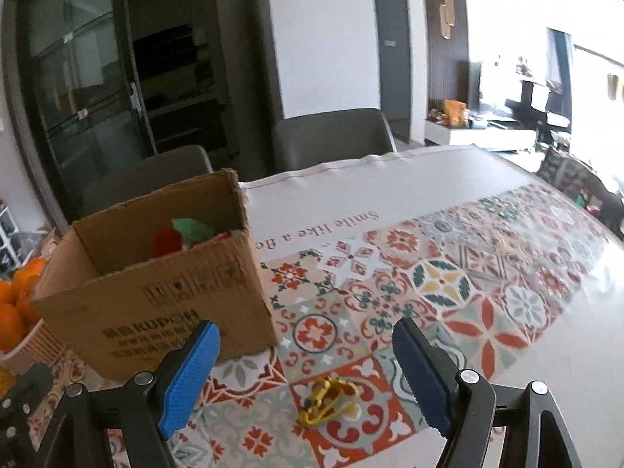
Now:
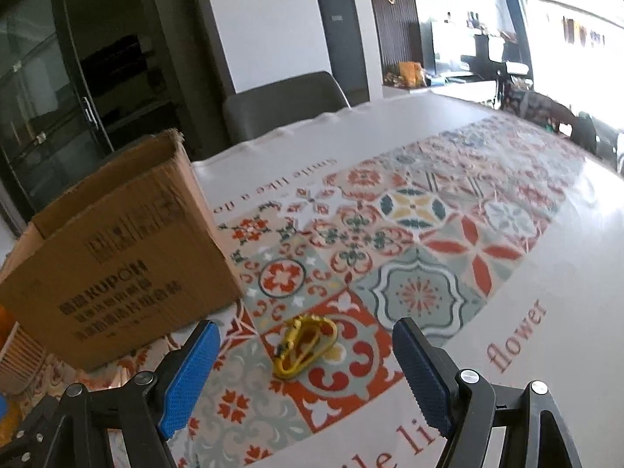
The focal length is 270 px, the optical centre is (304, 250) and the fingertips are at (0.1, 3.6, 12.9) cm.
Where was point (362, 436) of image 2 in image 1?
out of view
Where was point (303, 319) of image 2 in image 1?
[332, 380]
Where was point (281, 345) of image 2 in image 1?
[310, 401]
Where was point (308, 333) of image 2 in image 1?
[331, 390]
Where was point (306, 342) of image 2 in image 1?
[329, 398]
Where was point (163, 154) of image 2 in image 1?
[218, 192]
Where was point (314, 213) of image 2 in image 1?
[352, 271]
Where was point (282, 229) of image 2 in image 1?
[320, 283]
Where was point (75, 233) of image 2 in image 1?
[134, 280]
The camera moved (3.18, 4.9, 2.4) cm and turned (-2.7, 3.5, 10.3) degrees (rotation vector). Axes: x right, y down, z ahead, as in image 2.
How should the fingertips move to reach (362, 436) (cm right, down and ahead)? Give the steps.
Match in image 1: out of view, so can't triangulate
Depth ≈ 15.1 cm
Right of the camera ≈ 4.0 cm
Down from the camera ≈ 12.9 cm
Offset = (right, down, depth) - fingertips = (4.0, 12.9, 15.1) - (0.1, 3.6, 12.9) = (3.9, 9.3, 2.2) cm
Between the fingers? no
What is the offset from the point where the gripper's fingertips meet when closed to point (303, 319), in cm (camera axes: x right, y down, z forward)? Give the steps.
Match in image 1: (332, 380)
Lens distortion: too large to triangulate
Depth ≈ 20.9 cm
Right of the camera = (x - centre x) × depth / focal length = (303 - 304) × 20.9 / 270 = -0.1 cm
Down from the camera = (y - centre y) × depth / focal length = (319 - 250) × 20.9 / 270 = 5.3 cm
Offset = (right, down, depth) - fingertips = (-0.1, 5.3, 20.9) - (0.1, 3.6, 12.9) = (-0.2, 1.7, 8.0) cm
Between the fingers? no
